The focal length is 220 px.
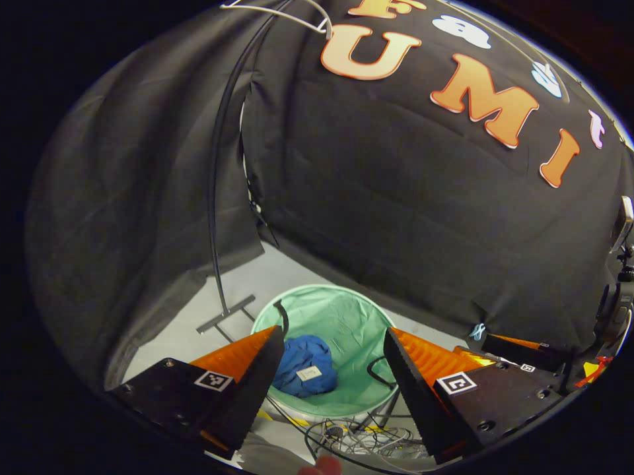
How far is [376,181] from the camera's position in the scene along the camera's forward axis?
72.1cm

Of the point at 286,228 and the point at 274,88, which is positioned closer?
the point at 274,88

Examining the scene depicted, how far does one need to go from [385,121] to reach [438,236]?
0.546 m

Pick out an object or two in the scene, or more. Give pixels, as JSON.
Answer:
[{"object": "clothes", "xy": [305, 374]}, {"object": "hamper", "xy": [348, 316]}]

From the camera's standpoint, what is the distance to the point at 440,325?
1.033 metres

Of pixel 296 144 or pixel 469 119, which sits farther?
pixel 296 144

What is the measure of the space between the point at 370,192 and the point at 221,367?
0.769m

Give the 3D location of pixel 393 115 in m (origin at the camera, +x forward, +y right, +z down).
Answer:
(0.535, 0.230, -0.447)

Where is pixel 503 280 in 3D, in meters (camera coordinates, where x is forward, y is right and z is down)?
(0.720, 0.914, 0.239)

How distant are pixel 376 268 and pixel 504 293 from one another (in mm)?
750

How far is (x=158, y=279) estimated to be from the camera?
28.69 inches

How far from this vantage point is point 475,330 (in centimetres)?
90.5

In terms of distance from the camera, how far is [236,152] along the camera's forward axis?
2.538 feet

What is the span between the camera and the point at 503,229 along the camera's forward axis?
602mm

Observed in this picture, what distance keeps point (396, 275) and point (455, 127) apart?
797 millimetres

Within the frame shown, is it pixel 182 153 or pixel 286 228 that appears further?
pixel 286 228

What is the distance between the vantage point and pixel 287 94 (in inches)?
23.95

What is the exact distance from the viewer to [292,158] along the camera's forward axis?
0.794 metres
